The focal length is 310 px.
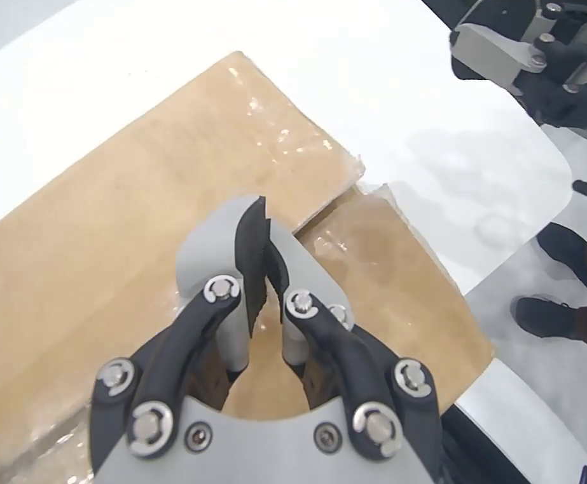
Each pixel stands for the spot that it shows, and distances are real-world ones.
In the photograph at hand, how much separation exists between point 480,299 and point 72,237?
110.2cm

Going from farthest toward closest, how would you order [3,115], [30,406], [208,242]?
[3,115] → [30,406] → [208,242]

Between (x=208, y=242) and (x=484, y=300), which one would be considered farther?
(x=484, y=300)

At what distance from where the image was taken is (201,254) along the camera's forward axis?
0.335ft

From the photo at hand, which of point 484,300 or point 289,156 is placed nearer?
point 289,156

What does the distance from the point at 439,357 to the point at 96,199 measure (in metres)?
0.21

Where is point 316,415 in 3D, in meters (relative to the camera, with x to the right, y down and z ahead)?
(0.005, 0.036, 0.065)

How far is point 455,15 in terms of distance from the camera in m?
0.96

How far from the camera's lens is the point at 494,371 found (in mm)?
638

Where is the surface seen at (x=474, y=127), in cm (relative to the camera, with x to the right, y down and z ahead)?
(22.2, -14.0, 37.6)

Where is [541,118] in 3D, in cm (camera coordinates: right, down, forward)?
(14.5, -7.2, 17.7)

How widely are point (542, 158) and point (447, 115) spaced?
0.421 ft

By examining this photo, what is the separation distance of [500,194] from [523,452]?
0.54 m

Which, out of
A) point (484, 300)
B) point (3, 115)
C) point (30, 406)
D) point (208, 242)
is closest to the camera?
point (208, 242)

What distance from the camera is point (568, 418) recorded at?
950mm

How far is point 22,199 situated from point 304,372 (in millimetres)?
400

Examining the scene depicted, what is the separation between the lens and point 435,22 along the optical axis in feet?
1.28

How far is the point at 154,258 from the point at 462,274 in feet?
1.07

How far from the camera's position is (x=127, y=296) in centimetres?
15.8

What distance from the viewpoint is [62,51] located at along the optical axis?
0.34 m

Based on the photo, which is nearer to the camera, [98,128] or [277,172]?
[277,172]

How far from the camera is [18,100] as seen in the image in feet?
1.08

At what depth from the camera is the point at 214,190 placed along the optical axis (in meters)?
0.17
